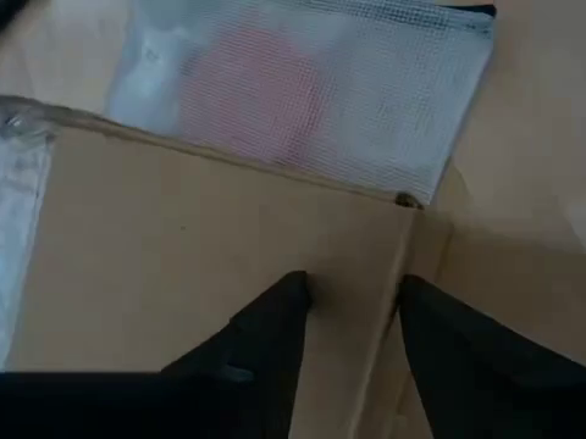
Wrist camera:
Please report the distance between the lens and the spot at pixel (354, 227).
about 105mm
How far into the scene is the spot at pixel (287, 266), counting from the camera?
about 108mm
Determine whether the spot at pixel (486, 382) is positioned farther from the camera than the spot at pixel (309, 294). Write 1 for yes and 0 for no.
0
